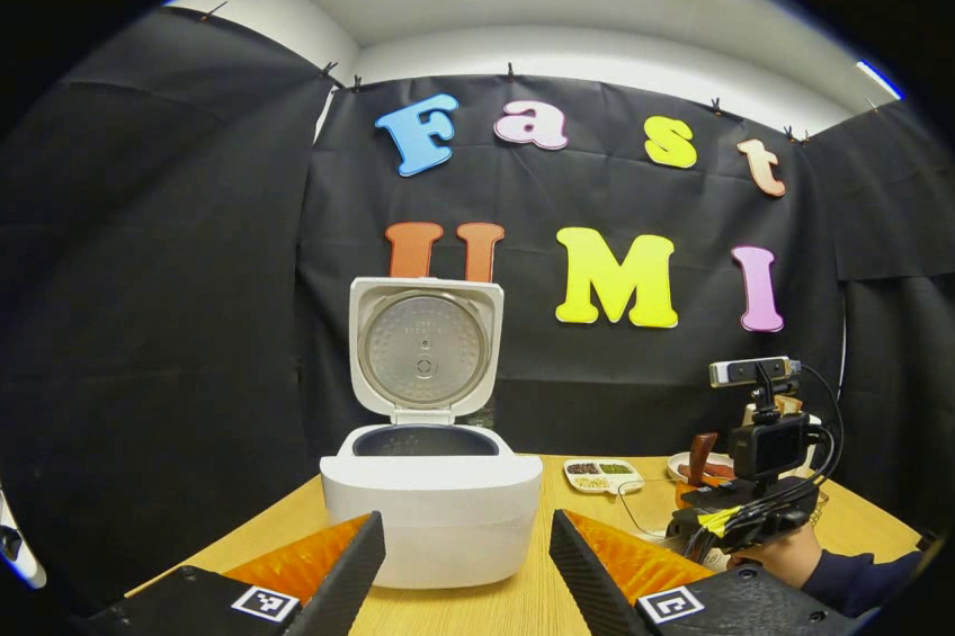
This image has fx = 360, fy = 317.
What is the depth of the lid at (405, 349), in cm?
54.7
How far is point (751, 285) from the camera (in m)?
0.789
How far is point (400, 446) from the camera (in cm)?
53.8
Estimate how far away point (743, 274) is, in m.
0.795
